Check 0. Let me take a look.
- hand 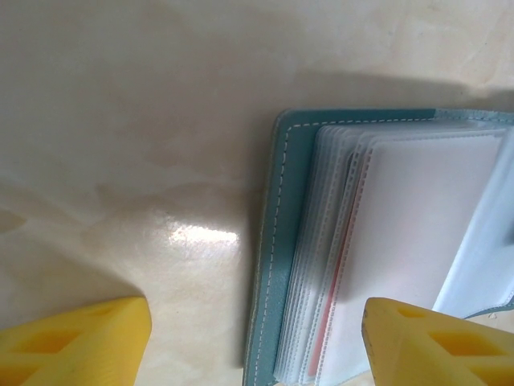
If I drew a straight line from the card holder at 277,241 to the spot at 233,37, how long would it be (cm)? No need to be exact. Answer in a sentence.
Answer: The card holder at 277,241 and the spot at 233,37 sit about 5 cm from each other.
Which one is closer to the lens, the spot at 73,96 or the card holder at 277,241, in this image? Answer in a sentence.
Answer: Of the spot at 73,96 and the card holder at 277,241, the shallower in depth is the spot at 73,96.
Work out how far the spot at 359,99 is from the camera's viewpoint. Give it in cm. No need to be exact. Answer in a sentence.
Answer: The distance between the lens and the spot at 359,99 is 9 cm.
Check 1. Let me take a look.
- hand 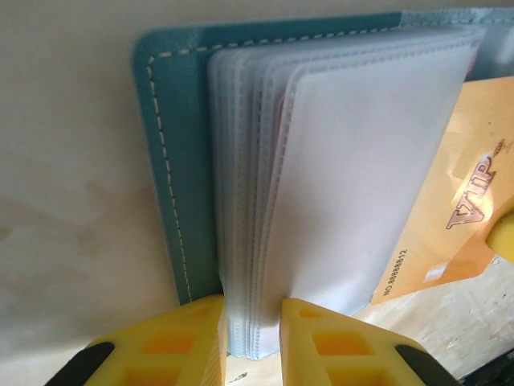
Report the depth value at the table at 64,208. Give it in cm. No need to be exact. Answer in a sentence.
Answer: The camera's distance to the table at 64,208 comes out to 6 cm.
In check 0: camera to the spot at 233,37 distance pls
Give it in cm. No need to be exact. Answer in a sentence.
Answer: The spot at 233,37 lies at roughly 7 cm from the camera.
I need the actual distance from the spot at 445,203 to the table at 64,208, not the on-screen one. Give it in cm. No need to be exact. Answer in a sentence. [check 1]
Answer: The real-world distance between the spot at 445,203 and the table at 64,208 is approximately 10 cm.
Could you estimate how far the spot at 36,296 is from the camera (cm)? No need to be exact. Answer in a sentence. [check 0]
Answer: The spot at 36,296 sits 8 cm from the camera.
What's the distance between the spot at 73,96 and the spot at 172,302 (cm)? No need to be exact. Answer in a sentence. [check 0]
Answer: The distance from the spot at 73,96 to the spot at 172,302 is 6 cm.
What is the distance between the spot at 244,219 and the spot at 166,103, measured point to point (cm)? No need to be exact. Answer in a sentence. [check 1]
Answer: The actual distance between the spot at 244,219 and the spot at 166,103 is close to 3 cm.
